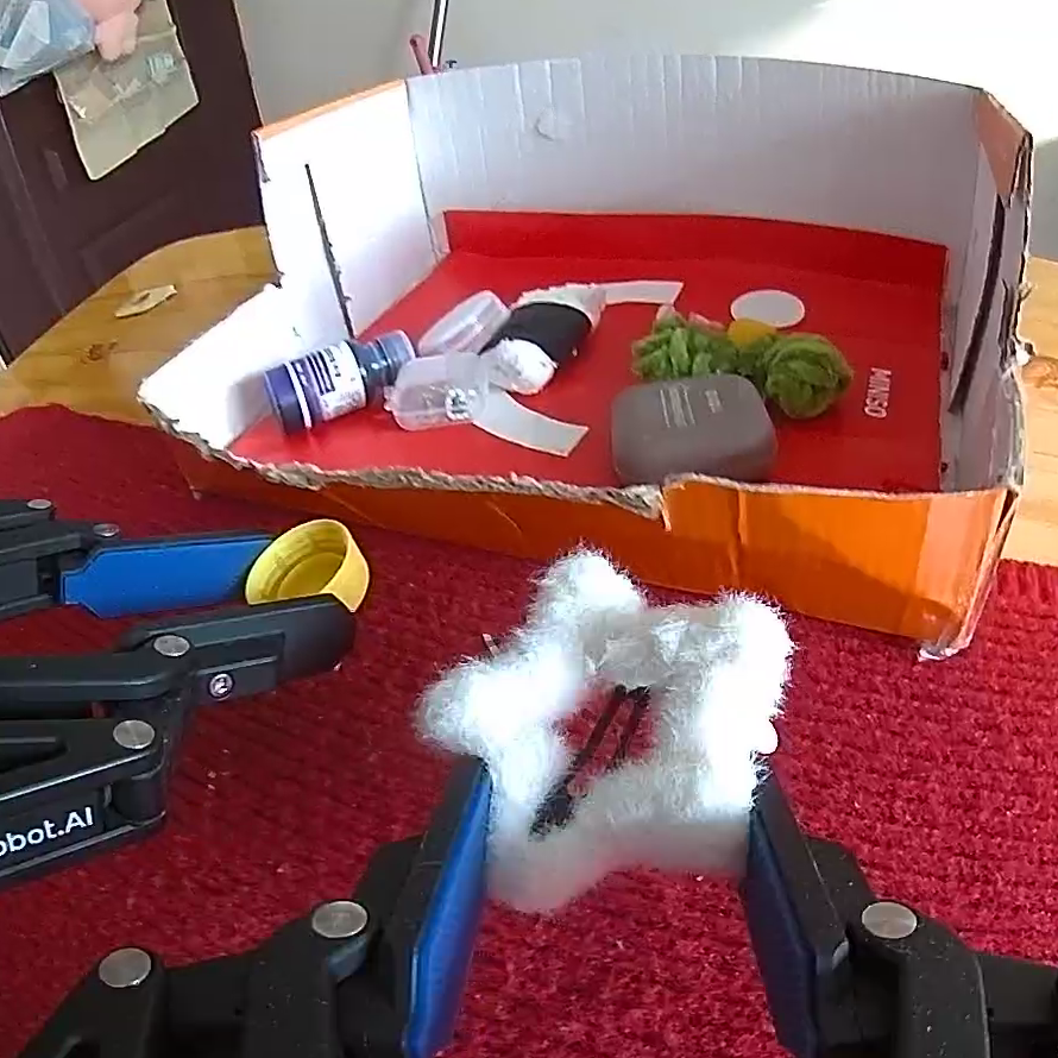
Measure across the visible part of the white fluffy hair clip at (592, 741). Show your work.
Physical span: about 5.7 cm
Edge pixels: (547, 910), (635, 586)
Span in the image = sqrt((635 - 547)^2 + (910 - 586)^2) = 336 px
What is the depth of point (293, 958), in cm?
6.7
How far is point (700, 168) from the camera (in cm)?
29.8
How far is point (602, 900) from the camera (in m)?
0.146
